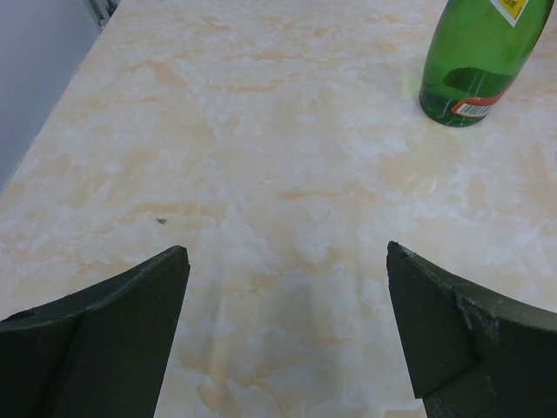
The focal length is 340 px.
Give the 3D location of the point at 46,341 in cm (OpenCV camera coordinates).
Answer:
(-4.4, 2.5, 6.3)

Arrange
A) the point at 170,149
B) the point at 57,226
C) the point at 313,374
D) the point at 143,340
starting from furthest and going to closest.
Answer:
the point at 170,149 → the point at 57,226 → the point at 313,374 → the point at 143,340

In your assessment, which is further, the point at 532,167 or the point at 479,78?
the point at 532,167

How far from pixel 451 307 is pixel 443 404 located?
0.096 ft

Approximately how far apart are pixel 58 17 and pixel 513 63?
46.5 cm

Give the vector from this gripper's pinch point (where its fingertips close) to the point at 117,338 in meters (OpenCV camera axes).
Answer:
(-0.045, 0.015, -0.061)

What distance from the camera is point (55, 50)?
380 millimetres

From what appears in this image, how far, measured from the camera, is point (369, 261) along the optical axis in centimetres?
23.2

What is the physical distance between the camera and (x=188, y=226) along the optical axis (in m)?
0.256

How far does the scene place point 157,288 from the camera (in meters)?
0.116

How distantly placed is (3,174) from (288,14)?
34.1 cm

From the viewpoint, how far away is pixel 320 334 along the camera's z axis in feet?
0.686

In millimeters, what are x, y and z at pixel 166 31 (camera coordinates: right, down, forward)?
(-137, -210, 398)

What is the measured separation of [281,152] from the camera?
0.289m

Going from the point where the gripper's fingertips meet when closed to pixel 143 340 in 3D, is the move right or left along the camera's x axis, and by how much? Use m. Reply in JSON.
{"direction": "left", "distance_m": 0.044}

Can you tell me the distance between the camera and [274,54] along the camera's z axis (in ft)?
1.187

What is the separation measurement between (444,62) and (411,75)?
8.3 centimetres

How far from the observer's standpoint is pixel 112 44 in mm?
391

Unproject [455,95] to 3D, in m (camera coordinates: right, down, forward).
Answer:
(0.134, -0.089, 0.262)

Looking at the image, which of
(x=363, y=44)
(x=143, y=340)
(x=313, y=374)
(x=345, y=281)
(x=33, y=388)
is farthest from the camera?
(x=363, y=44)

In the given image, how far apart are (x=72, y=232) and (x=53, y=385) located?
0.226 m

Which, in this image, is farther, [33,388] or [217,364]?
[217,364]

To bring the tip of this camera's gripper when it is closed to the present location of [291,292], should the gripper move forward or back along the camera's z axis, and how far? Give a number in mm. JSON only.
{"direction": "forward", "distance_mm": 75}

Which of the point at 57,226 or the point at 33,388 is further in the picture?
the point at 57,226

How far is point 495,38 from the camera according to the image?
220mm

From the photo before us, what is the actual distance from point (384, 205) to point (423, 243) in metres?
0.039

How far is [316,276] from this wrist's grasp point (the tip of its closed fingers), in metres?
0.087
